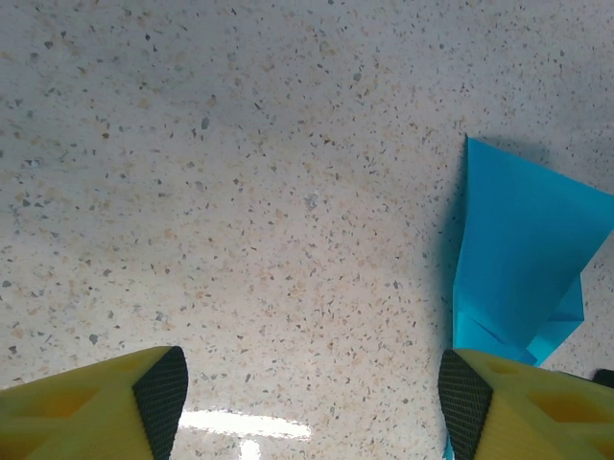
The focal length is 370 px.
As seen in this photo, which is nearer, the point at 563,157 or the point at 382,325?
the point at 382,325

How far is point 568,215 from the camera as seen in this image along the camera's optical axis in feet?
0.68

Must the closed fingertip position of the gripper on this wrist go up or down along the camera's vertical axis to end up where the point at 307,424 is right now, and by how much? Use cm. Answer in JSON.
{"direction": "down", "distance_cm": 7.2}

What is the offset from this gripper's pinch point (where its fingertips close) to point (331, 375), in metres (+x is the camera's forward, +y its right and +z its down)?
(0.113, 0.012, 0.047)

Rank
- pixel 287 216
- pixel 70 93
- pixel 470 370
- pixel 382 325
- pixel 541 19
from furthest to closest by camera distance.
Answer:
pixel 541 19 > pixel 382 325 > pixel 287 216 > pixel 70 93 > pixel 470 370

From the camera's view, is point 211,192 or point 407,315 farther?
point 407,315

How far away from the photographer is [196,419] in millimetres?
178

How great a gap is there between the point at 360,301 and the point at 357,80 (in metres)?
0.12

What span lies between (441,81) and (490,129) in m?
0.05

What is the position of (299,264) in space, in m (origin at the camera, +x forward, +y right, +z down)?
(0.194, -0.004, 0.018)

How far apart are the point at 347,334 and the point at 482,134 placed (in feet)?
0.50

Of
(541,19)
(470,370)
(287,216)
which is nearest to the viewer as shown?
(470,370)

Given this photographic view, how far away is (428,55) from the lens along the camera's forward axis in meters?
0.22

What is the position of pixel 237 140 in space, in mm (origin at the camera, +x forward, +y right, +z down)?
(176, -33, -42)

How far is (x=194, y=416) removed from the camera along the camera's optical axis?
0.582 feet

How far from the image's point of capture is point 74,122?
14.9 centimetres

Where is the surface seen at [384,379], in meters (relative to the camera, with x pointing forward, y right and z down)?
(0.221, 0.046, 0.090)

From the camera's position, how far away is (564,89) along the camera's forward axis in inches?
10.50

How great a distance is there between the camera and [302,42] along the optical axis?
7.31 inches

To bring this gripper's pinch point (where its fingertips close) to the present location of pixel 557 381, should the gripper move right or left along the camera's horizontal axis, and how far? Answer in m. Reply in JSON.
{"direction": "right", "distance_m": 0.046}

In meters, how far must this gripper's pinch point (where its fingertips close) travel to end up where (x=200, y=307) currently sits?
0.10

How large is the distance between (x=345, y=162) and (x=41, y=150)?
0.449 ft

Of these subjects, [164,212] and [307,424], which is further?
[307,424]

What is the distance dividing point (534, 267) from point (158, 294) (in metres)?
0.20

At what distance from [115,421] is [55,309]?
11.3 centimetres

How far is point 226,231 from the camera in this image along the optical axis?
0.18 m

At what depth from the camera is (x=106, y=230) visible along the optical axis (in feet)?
0.52
